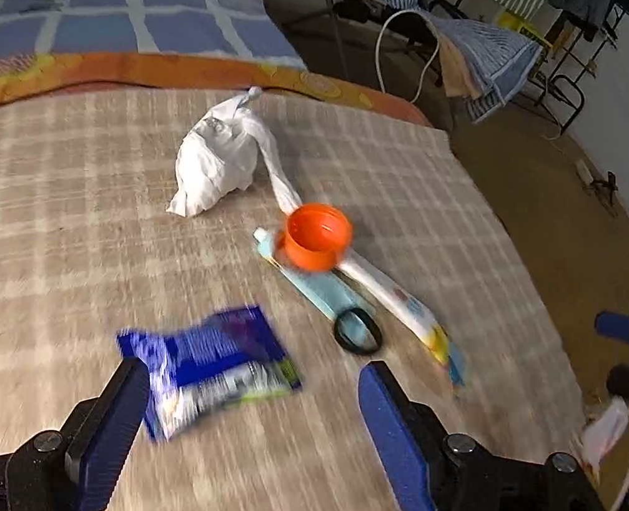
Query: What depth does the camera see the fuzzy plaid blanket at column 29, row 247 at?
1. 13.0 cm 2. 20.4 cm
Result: 2.
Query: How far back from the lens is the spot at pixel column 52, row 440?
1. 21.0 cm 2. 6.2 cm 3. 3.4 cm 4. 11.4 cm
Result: 2.
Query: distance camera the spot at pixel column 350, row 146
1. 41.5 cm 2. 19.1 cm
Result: 1.
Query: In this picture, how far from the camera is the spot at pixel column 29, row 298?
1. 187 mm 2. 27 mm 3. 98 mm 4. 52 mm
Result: 1.
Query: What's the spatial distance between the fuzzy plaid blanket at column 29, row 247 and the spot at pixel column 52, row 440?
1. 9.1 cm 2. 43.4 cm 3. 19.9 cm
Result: 3.
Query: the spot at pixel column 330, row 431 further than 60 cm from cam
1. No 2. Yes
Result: 1.
